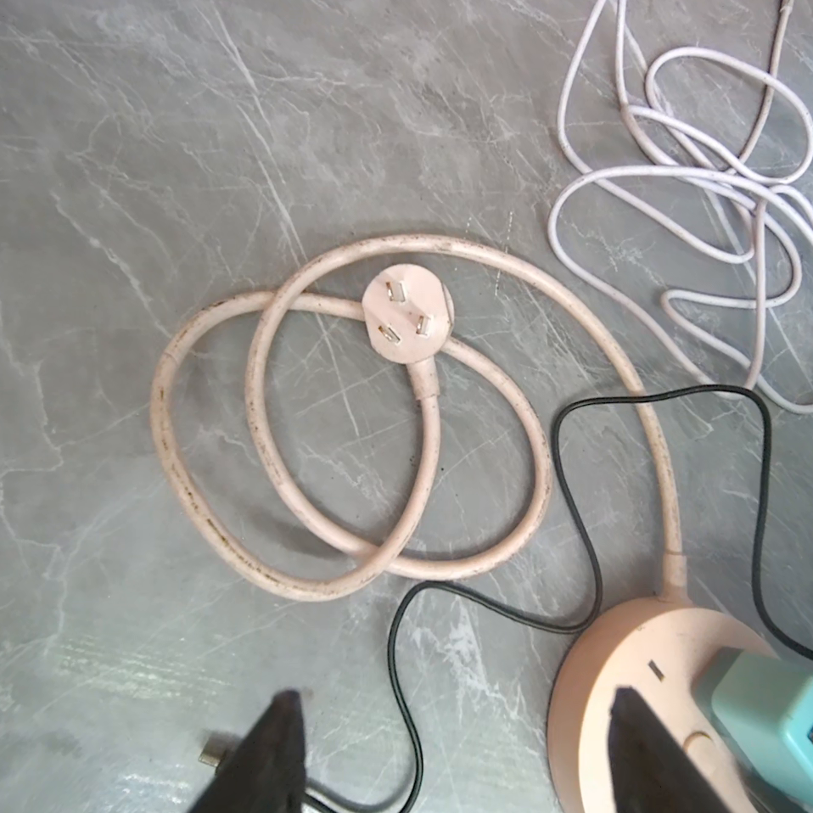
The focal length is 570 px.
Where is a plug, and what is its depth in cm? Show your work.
Position in the image: (408, 299)
Opposite edges: (370, 341), (452, 321)
Apparent size = sqrt((452 - 370)^2 + (341 - 321)^2) = 84 px
Actual size: about 3.3 cm
Distance from the camera = focal length * actual size / apparent size = 570 * 3.3 / 84 = 22.4 cm
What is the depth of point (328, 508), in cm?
22.7
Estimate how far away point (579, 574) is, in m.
0.248
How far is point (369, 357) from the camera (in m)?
0.242
